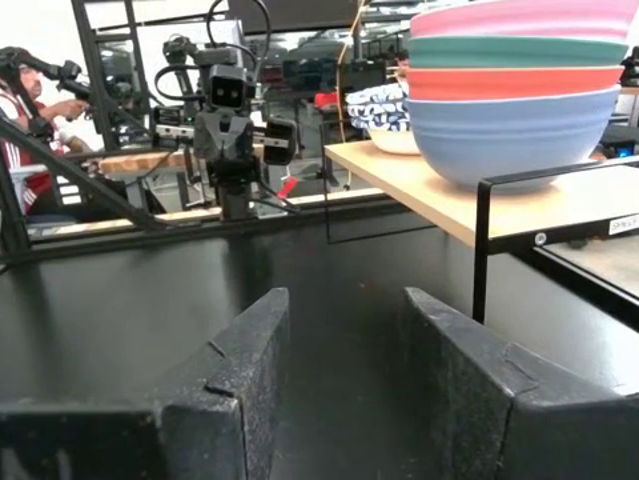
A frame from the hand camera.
Query: Using the camera on the wrist, should the hand be nudged up or down to point right at the red bowl located at (438, 84)? Reply in plain English.
Result: Shift up.
Query: For alignment with the pink bowl located at (577, 19), would you move the gripper left or right? Reply in plain English.
Result: Right, that's it.
Query: Given the gripper's current pointing direction, how far ahead of the fingertips is the red bowl located at (438, 84)? Use centimeters. Reply in plain English.
Result: Around 20.9 centimeters forward.
